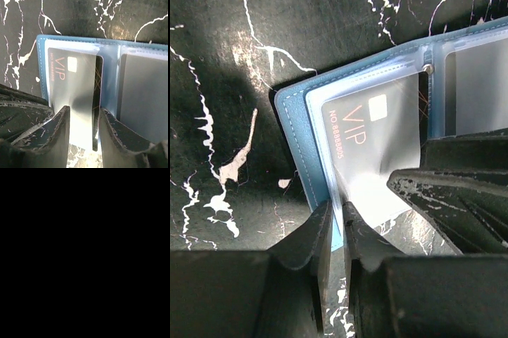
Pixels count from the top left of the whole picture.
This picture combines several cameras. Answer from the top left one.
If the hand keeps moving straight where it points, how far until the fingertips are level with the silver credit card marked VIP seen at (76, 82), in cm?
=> 1.6cm
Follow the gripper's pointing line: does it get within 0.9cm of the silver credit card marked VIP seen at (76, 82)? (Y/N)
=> N
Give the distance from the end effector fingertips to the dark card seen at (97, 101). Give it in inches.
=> 0.6in
